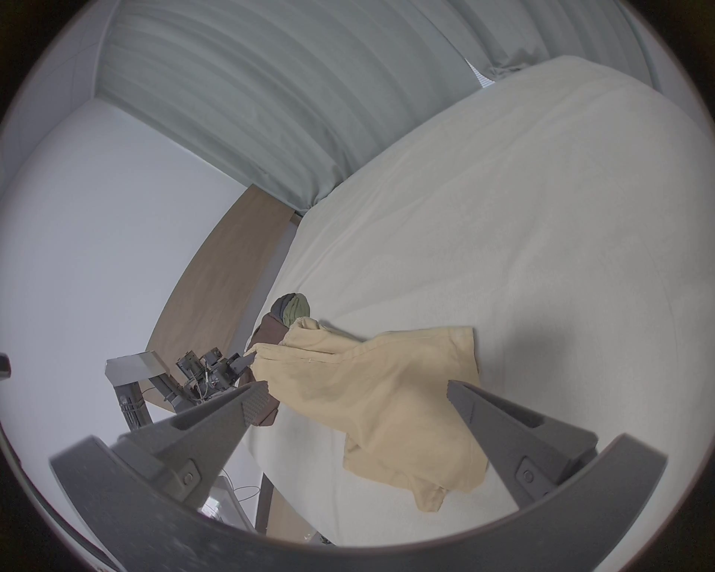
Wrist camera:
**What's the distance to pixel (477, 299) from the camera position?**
24.2 cm

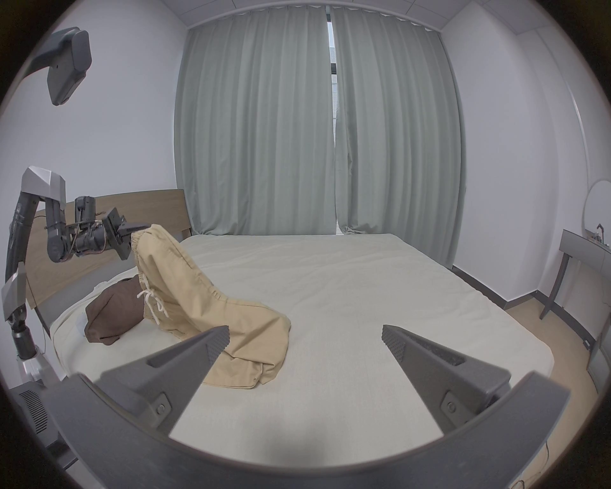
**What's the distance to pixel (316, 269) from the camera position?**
81.1 cm

